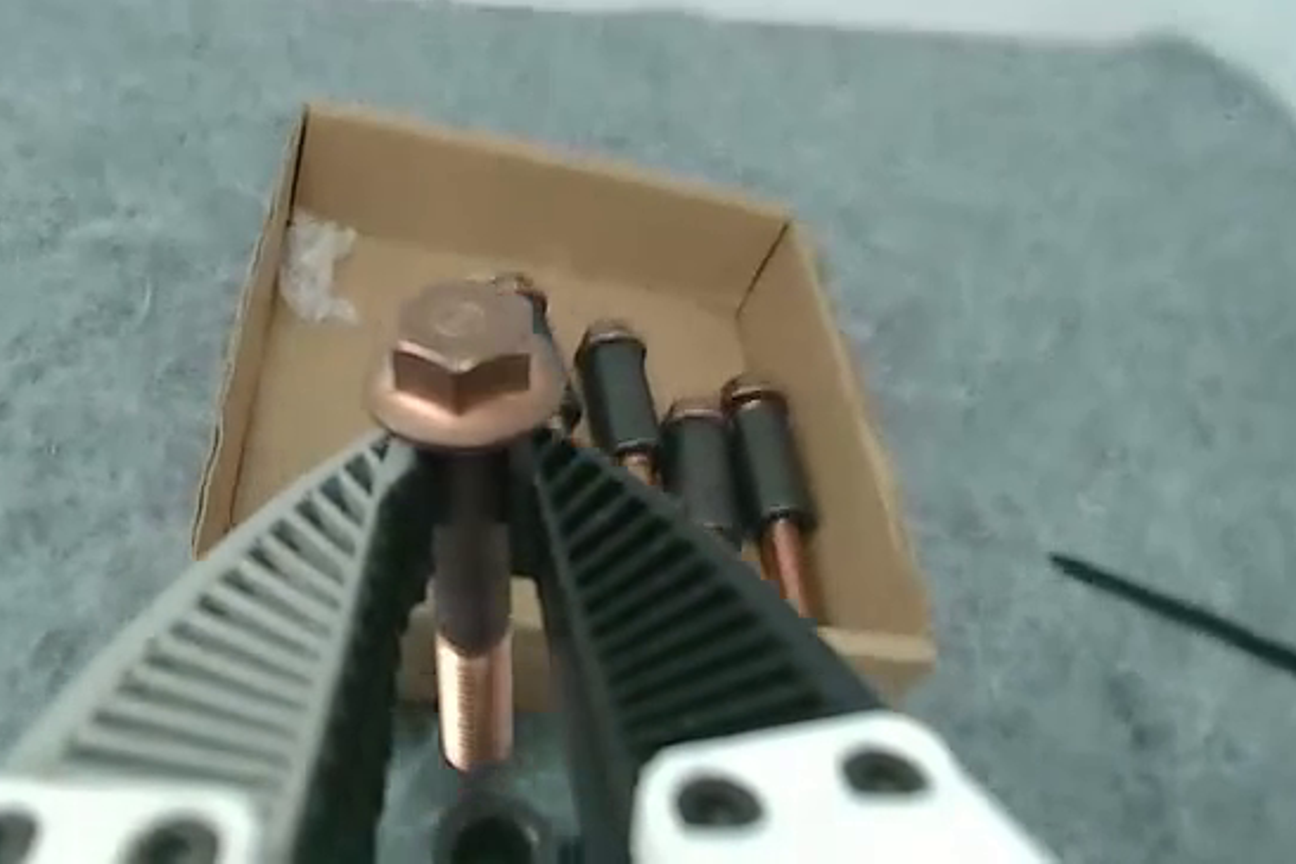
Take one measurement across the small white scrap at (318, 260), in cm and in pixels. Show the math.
Actual span ≈ 2.9 cm
Edge pixels: (318, 221), (318, 323)
Apparent span = 323 − 221 = 102 px
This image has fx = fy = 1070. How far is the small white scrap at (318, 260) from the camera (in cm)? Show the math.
Distance = focal length × actual span / apparent span = 1070 × 2.9 / 102 = 30.4 cm
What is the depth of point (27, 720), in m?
0.203
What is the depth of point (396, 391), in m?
0.112
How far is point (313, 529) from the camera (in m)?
0.103
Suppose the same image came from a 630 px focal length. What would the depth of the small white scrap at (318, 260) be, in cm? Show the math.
Distance = focal length × actual span / apparent span = 630 × 2.9 / 102 = 17.9 cm
